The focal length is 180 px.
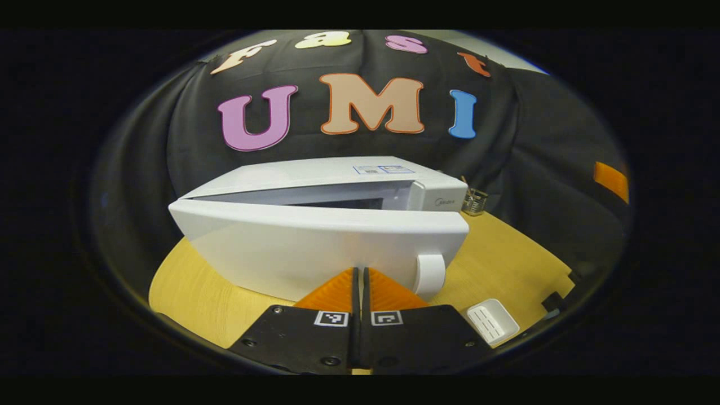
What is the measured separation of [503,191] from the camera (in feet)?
2.150

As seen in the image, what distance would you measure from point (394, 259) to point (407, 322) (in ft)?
0.259

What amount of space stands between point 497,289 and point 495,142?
671 mm

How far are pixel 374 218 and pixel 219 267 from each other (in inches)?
9.43

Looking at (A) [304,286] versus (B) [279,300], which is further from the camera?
(B) [279,300]

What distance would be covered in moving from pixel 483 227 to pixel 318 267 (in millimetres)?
545

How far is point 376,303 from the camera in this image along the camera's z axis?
0.090 metres

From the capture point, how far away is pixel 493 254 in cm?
35.1

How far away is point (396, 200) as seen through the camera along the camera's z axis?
240 mm

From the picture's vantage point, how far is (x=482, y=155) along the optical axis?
59.4cm

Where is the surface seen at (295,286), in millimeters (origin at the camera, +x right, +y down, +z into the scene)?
(-80, 117, 189)

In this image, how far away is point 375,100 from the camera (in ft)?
1.654

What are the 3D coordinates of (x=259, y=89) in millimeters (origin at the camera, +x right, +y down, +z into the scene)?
(-323, -414, 398)

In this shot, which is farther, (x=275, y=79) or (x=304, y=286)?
(x=275, y=79)

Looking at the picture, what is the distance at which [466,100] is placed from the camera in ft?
1.646

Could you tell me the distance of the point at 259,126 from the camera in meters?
0.467
